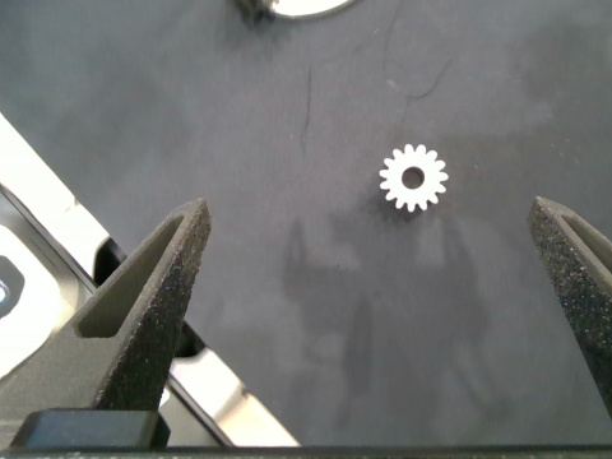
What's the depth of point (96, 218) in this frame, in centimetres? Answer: The depth of point (96, 218) is 33.0 cm.
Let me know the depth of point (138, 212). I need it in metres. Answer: From where the picture was taken, point (138, 212) is about 0.322 m away.
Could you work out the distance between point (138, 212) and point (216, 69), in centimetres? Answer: Point (138, 212) and point (216, 69) are 12.2 cm apart.
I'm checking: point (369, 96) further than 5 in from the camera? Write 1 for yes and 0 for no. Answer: 1
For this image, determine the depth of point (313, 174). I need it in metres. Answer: Relative to the camera, point (313, 174) sits at a depth of 0.293 m.
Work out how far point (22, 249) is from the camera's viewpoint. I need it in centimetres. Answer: The depth of point (22, 249) is 38.5 cm.
